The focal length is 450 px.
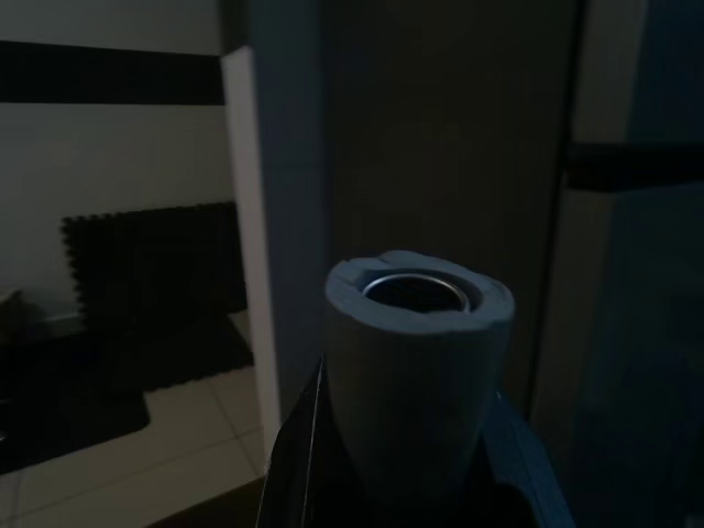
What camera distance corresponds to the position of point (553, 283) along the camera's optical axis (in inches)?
18.97

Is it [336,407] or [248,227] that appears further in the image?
[248,227]

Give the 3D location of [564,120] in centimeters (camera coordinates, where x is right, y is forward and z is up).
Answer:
(20.8, 43.7, 13.3)

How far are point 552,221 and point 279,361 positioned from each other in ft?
2.05

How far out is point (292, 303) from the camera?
0.89 metres

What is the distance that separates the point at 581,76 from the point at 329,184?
501 millimetres

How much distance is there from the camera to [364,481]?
6.5cm

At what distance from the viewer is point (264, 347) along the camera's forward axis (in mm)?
972

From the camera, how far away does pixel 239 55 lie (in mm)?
796

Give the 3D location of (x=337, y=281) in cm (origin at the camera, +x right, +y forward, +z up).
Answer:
(-0.2, 6.9, -0.4)

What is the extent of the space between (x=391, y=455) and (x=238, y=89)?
34.46 inches

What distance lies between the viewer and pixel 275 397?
953 mm

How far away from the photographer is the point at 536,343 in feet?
1.70

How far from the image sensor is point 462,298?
0.07 meters

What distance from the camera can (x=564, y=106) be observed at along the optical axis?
1.425ft

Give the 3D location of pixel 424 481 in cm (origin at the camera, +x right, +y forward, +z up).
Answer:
(1.0, 6.3, -3.2)

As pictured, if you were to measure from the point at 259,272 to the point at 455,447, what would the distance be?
86.7 cm

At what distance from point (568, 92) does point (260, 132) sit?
517mm
